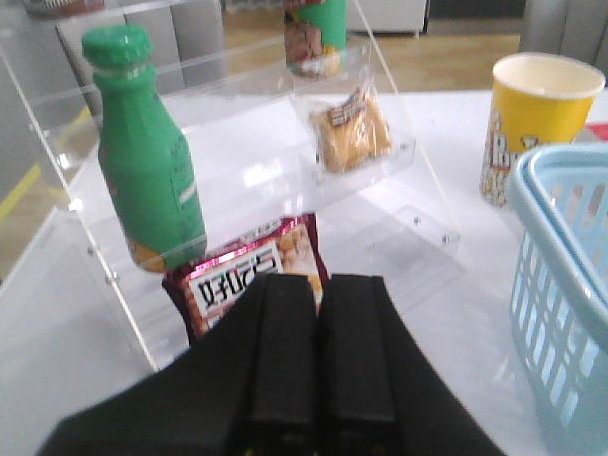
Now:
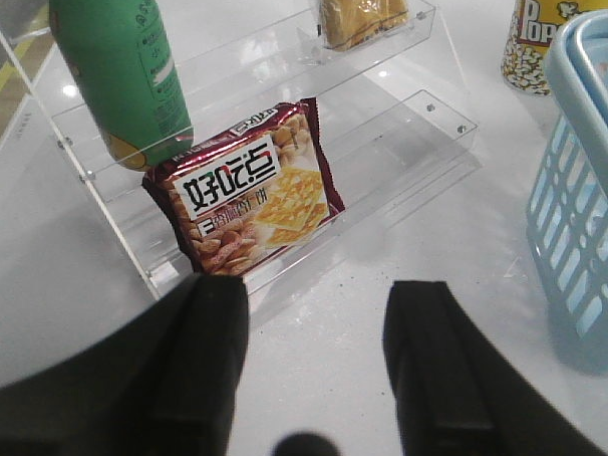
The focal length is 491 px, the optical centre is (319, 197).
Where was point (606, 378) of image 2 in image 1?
out of view
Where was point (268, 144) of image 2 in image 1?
[273, 250]
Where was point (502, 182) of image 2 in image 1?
[485, 287]
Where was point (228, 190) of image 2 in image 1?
[236, 290]
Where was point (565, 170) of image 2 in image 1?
[534, 274]
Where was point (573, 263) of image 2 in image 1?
[550, 358]
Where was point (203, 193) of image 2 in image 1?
[214, 293]
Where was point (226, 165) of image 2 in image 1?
[235, 268]
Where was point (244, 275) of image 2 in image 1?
hidden
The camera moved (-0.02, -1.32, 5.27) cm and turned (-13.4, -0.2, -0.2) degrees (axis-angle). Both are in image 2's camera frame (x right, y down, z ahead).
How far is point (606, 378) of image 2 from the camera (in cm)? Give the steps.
Match in image 1: out of view, so can't triangulate
Depth by eye ≈ 37.2 cm
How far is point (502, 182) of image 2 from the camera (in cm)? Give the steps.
Match in image 1: (485, 287)
Lens distortion: small
Without the rotation = (485, 287) rotated by (13.4, 0.2, 0.2) degrees = (484, 172)
Shift in x = 484 - 502 = -18 px
Pixels from centre = 484 - 319 = 165 px
Depth = (focal length · move right - pixels from centre · move ahead) / shift = (491 · (-0.02) - 165 · 5.27) / (-18) = (-9.82 - 869.55) / (-18) = -879.37 / (-18) = 48.9 cm
